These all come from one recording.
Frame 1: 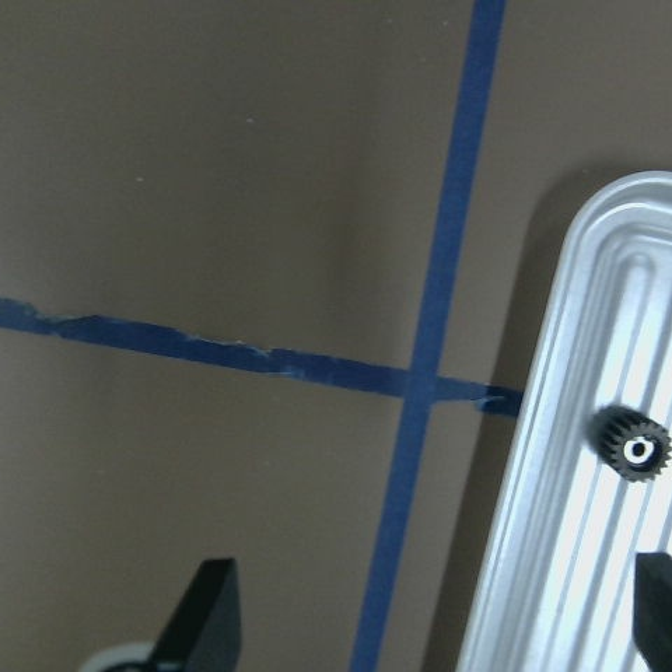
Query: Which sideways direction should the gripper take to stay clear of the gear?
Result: Left
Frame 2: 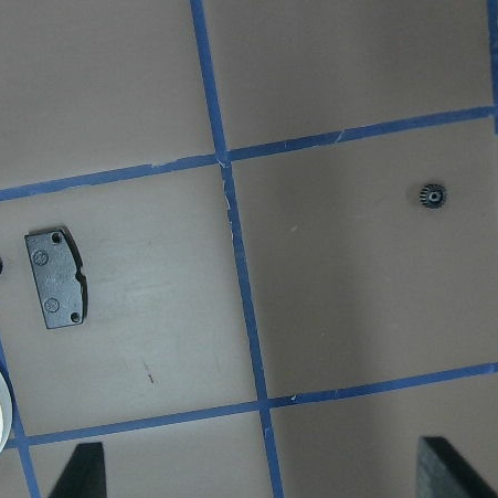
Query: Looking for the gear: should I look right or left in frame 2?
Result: Right
